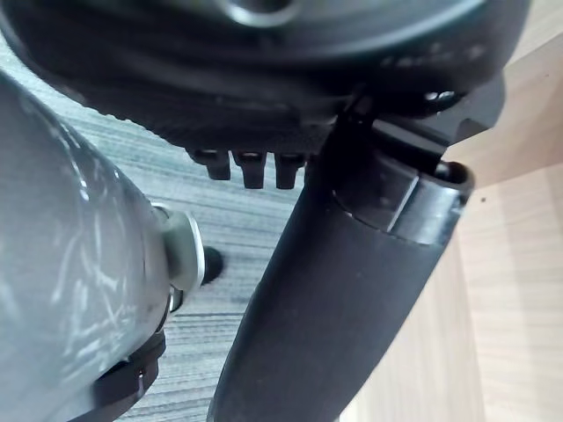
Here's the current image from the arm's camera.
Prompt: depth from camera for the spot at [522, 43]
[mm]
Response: 282 mm

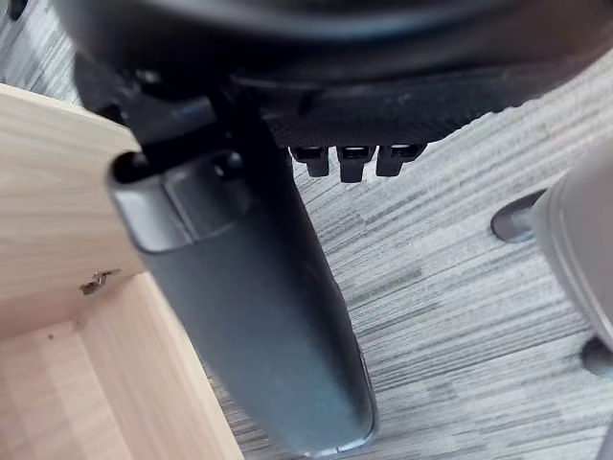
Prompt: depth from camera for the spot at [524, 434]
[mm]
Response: 516 mm

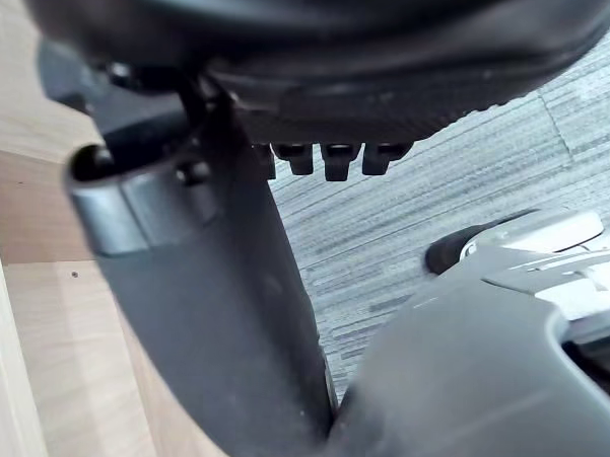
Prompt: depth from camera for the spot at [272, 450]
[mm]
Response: 73 mm

